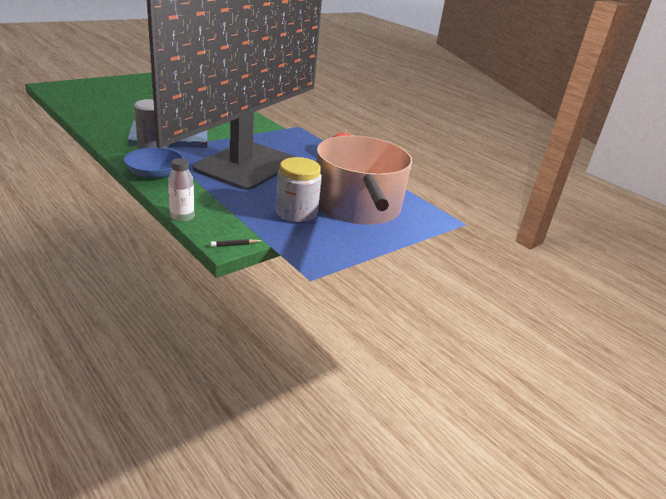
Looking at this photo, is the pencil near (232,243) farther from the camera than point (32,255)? no
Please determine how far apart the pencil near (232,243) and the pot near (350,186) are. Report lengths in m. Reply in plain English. 0.26 meters
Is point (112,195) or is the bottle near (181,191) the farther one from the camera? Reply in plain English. Point (112,195) is more distant.
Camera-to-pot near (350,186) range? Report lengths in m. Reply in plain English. Close to 1.09 meters.
